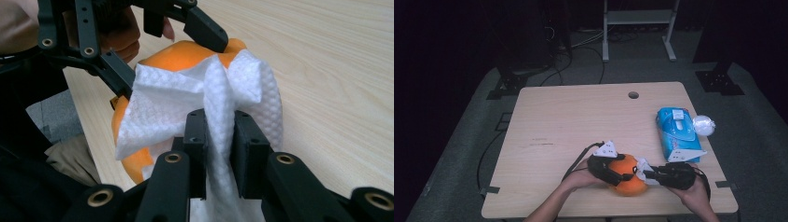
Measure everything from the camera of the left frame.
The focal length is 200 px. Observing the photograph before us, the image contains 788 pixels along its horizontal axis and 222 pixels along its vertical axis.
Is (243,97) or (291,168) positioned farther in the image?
(243,97)

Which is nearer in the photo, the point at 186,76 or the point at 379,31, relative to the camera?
the point at 186,76

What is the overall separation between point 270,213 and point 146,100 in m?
0.074

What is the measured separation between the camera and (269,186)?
2.64 inches

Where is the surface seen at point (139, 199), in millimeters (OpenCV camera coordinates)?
(-18, 27, 63)

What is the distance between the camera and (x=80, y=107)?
0.944ft

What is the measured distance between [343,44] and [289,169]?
0.817 ft

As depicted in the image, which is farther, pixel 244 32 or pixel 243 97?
pixel 244 32

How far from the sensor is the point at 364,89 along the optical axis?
0.643 feet

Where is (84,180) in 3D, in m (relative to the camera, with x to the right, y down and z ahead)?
(-0.180, 0.112, 0.323)

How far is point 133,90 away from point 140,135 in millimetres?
23

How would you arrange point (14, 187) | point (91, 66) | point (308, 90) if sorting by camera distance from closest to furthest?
point (91, 66) < point (308, 90) < point (14, 187)

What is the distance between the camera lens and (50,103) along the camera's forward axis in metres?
1.485

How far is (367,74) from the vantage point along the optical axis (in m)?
0.206

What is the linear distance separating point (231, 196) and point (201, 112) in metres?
0.040

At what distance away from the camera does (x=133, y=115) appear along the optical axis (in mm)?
104

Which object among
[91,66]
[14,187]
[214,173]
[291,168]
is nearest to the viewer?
[291,168]

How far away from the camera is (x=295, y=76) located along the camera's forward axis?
227 millimetres

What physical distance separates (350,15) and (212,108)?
293mm

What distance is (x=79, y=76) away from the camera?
34.1 cm

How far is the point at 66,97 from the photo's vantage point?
4.916 feet

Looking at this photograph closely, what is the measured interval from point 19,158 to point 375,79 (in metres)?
0.495

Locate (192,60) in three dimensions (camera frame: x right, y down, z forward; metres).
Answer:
(-0.003, -0.037, 0.149)
